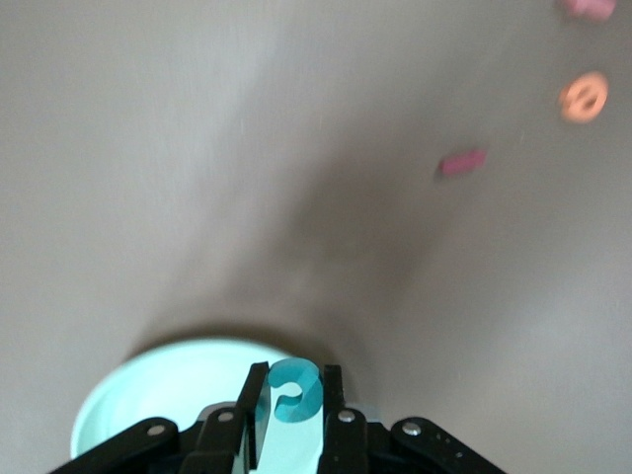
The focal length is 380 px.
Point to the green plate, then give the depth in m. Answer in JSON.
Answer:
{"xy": [148, 385], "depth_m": 0.269}

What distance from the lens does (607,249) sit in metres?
0.278

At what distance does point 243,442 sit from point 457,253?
0.205 metres

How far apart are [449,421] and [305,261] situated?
0.607 feet

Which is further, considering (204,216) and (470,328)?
(470,328)

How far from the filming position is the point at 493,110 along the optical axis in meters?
0.241

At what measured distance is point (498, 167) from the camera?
9.95 inches

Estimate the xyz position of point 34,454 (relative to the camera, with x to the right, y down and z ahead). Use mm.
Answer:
(-214, 160, 285)

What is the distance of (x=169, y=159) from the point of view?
0.762 ft

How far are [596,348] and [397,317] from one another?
0.169m

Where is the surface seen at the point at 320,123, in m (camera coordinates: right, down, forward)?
(0.001, -0.072, 0.234)

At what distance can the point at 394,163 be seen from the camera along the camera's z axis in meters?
0.246

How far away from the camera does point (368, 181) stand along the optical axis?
248 mm

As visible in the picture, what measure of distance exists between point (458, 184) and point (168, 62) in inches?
7.61

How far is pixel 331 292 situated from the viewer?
0.268 meters

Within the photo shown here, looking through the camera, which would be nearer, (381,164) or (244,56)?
(244,56)

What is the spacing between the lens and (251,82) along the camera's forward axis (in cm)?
22.4

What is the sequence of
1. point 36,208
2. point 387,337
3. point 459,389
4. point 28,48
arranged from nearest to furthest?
1. point 28,48
2. point 36,208
3. point 387,337
4. point 459,389
